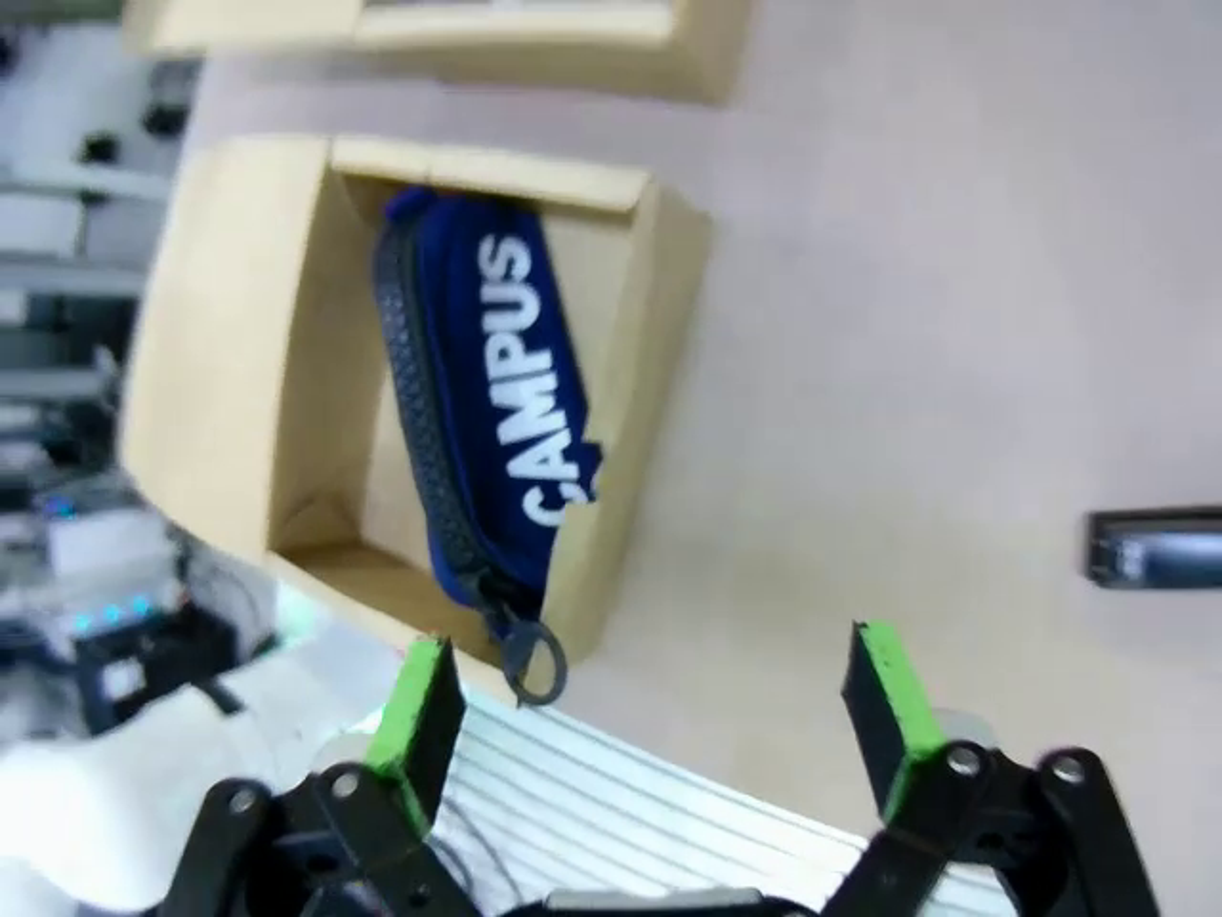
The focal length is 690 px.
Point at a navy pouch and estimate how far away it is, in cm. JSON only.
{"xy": [489, 396], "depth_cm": 33.2}
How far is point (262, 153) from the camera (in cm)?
34.5
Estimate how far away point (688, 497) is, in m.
0.36
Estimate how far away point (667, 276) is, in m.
0.30
